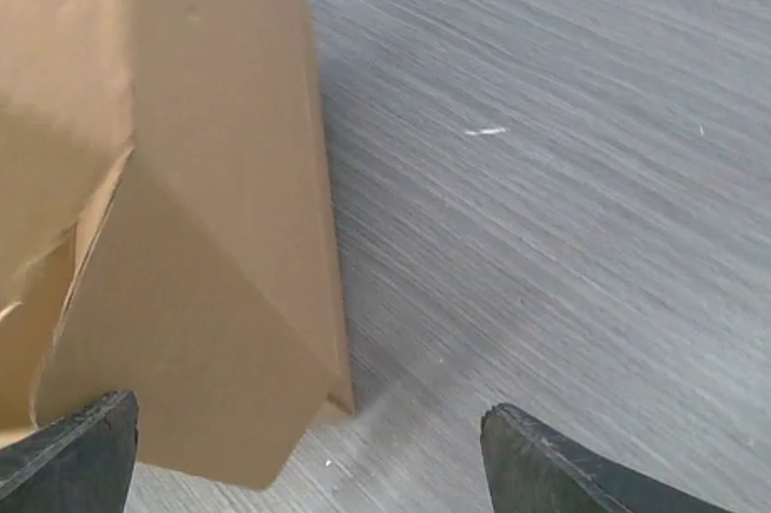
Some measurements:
Would a 1.1 cm advance of the TCP along its approach vector fall short of the cardboard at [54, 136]? Return a boolean. True
For alignment with the cardboard, would you move the gripper left or right? Use a full sentence. To line up with the cardboard, the gripper must shift left.
